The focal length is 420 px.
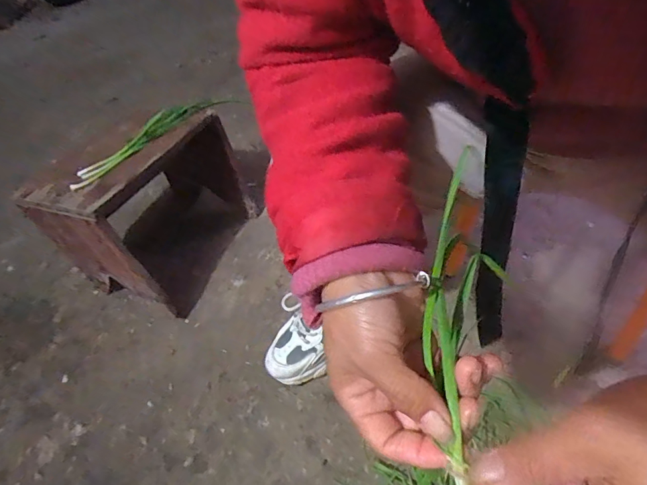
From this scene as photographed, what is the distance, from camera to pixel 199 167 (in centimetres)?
101.1

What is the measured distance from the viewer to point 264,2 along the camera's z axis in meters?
0.243

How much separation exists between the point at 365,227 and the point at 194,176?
0.865 m

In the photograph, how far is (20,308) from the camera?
2.588 ft

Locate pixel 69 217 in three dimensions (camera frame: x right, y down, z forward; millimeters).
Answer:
(-386, -38, 630)

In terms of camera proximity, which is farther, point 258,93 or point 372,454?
point 372,454

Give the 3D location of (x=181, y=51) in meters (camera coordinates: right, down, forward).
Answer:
(-0.534, -0.718, 1.560)

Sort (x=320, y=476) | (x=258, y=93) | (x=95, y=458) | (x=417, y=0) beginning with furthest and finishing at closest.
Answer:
1. (x=95, y=458)
2. (x=320, y=476)
3. (x=258, y=93)
4. (x=417, y=0)

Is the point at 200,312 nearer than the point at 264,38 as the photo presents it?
No

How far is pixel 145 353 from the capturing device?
2.353 ft

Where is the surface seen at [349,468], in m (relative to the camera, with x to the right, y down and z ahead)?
(0.035, 0.300, 0.553)

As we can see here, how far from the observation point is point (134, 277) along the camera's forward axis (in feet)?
2.304

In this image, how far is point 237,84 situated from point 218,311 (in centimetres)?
77.3

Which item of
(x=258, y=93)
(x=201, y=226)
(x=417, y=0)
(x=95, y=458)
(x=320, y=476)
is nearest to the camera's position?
(x=417, y=0)

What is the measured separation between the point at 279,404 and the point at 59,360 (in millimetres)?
410

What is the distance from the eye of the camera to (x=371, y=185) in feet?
0.784

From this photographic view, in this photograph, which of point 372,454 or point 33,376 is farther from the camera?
point 33,376

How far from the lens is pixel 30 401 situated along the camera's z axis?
67.2 cm

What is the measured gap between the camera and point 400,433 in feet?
0.676

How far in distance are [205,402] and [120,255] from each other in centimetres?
26.3

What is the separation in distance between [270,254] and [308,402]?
310mm

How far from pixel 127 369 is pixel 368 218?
633 millimetres

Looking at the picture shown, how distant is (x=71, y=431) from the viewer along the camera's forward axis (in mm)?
636
